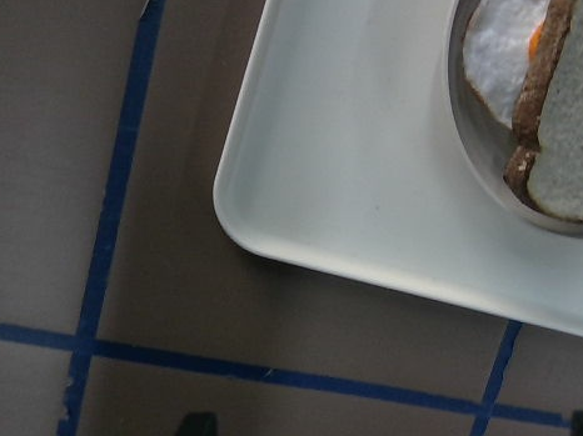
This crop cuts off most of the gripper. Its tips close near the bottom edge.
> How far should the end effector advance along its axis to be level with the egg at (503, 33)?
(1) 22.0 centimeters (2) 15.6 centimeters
(2)
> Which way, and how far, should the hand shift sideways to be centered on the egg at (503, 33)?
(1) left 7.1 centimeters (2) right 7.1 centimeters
(2)
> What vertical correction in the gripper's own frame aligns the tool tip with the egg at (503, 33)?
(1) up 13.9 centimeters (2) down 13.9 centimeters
(1)
